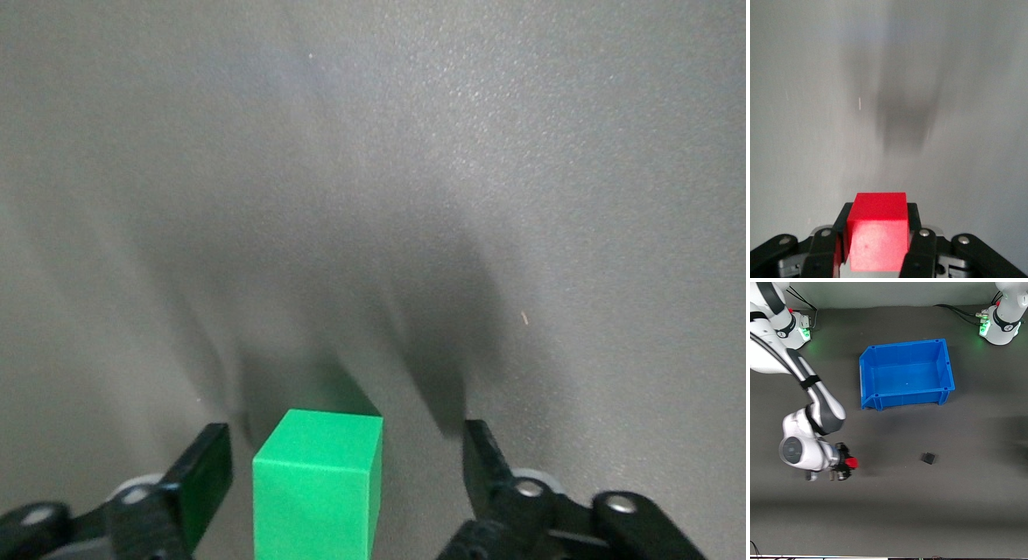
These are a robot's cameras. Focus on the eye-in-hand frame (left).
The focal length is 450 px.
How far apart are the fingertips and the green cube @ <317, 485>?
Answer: 37mm
